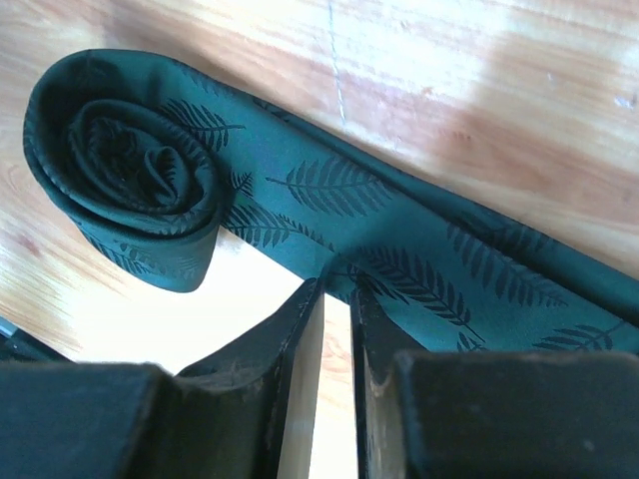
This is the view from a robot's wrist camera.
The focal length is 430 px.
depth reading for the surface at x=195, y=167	14 cm.
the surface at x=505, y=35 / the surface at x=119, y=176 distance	11 cm.
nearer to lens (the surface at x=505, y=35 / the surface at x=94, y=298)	The surface at x=505, y=35.
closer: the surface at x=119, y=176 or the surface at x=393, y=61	The surface at x=393, y=61.
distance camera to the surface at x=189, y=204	14 cm.
